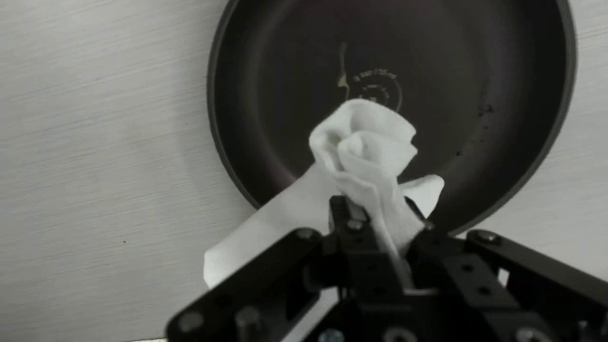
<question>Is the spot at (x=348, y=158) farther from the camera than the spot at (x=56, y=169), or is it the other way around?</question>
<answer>The spot at (x=56, y=169).</answer>
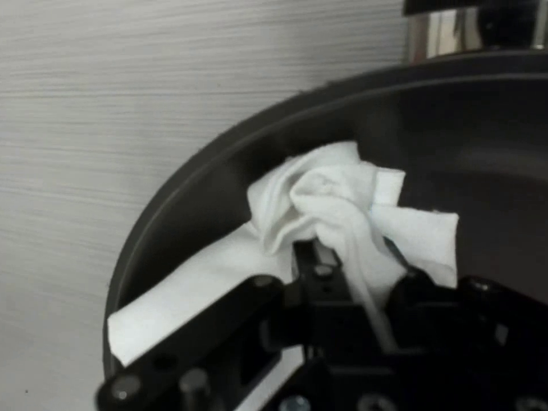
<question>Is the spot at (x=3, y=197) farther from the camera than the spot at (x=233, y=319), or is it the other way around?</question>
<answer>The spot at (x=3, y=197).</answer>
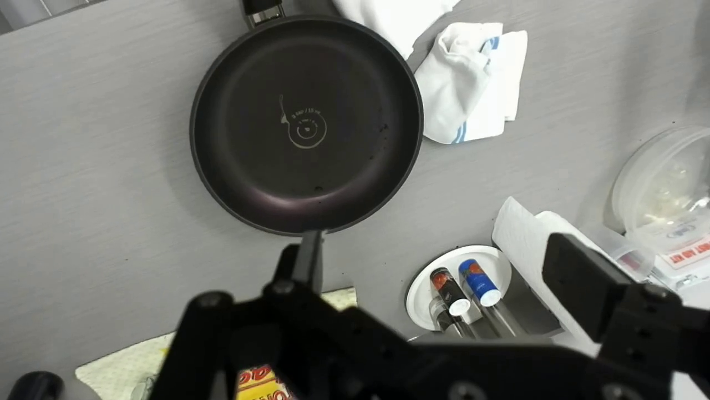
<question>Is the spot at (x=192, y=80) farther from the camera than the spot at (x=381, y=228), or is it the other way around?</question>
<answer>The spot at (x=381, y=228).</answer>
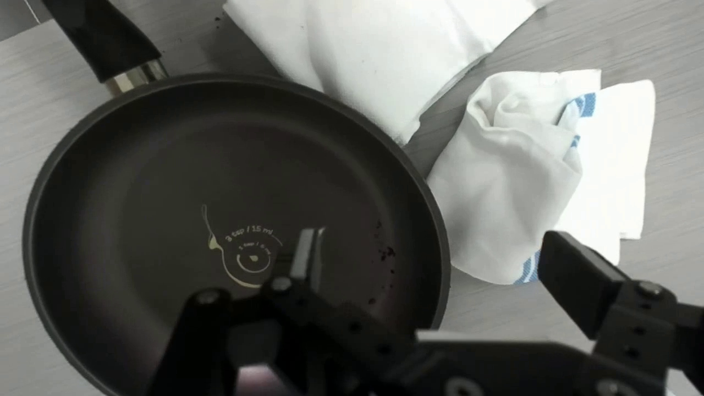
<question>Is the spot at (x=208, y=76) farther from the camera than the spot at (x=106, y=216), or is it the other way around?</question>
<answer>The spot at (x=106, y=216).</answer>
